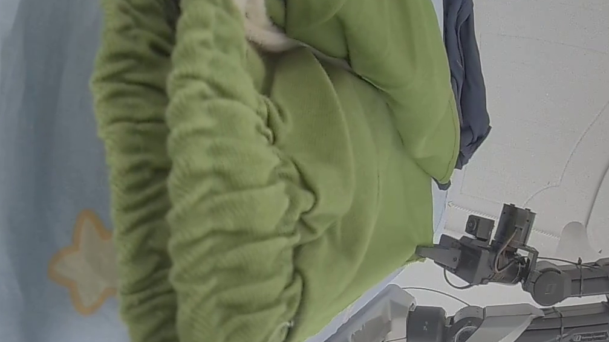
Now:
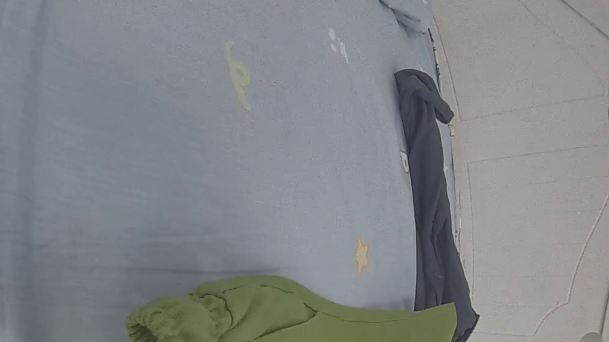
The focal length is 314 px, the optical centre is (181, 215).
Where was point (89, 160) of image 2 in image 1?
out of view
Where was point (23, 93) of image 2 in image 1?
out of view
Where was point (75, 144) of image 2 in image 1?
out of view
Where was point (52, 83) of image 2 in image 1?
out of view
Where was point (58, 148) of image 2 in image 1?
out of view
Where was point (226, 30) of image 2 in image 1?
out of view
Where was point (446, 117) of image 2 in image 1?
out of view
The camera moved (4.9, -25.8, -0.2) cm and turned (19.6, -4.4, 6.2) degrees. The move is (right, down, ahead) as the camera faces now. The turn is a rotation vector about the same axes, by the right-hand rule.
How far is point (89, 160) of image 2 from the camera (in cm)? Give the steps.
Same point in image 1: out of view, so can't triangulate
Estimated depth ≈ 14.2 cm
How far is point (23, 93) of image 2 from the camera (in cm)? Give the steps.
Same point in image 1: out of view, so can't triangulate
Estimated depth ≈ 12.5 cm
